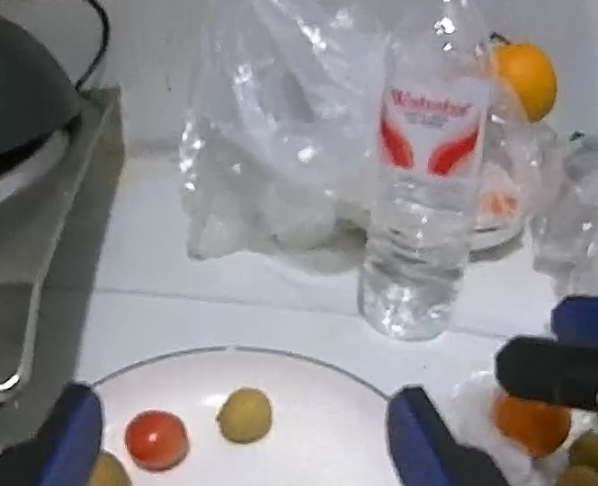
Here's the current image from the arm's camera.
Between the point at (587,243) and the point at (156,381), the one that lies farther from the camera is the point at (587,243).
The distance from the camera to the point at (16,168) is 12.4 inches.
The camera sees the point at (294,198) at a depth of 14.8 inches.
The point at (398,87) is at a depth of 10.6 inches.
The z-distance from the camera to the point at (108,445) is 9.1 inches.
The z-distance from the camera to the point at (531,163) is 15.9 inches.
